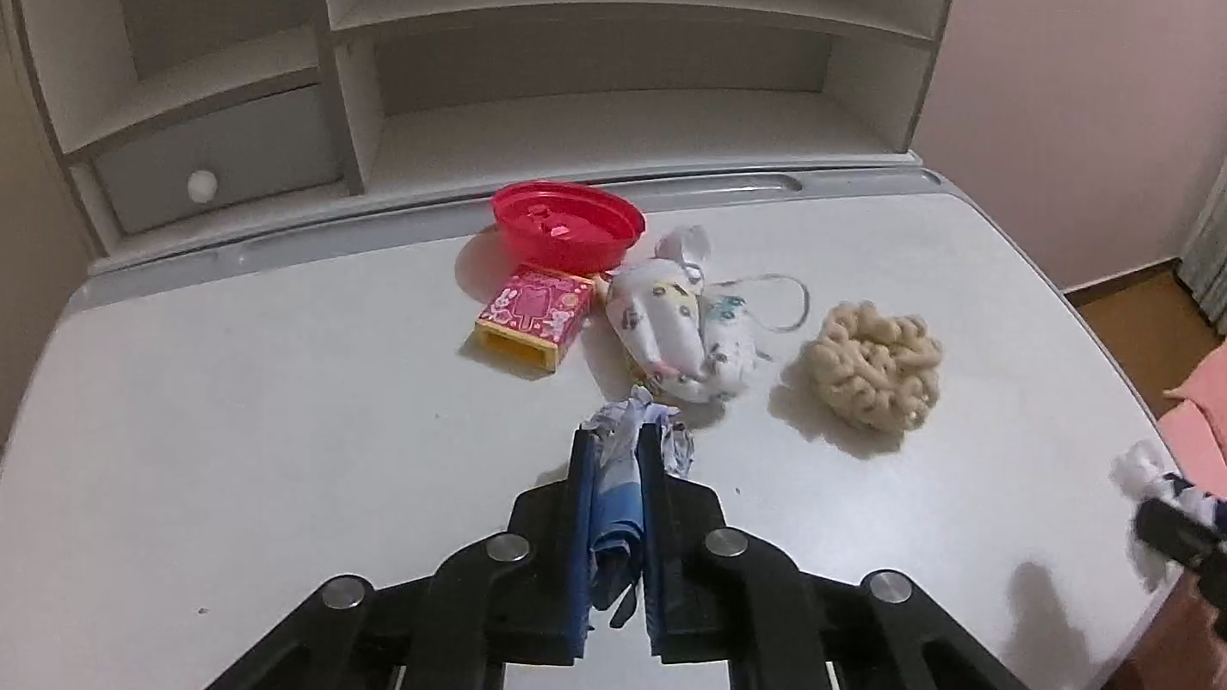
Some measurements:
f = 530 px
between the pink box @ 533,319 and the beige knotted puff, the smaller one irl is the pink box.
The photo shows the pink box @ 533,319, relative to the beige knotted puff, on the left.
